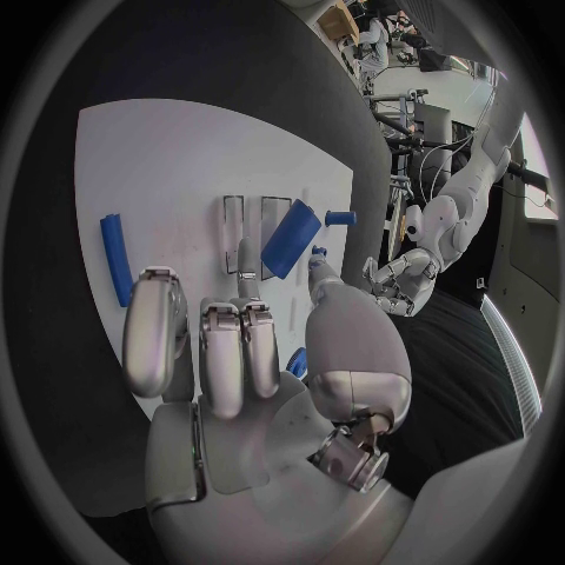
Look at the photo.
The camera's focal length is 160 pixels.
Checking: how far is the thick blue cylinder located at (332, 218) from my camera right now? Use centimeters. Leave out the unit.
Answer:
21.9
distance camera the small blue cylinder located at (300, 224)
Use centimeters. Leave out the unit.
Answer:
13.4
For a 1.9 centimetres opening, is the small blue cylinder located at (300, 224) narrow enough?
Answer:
nope
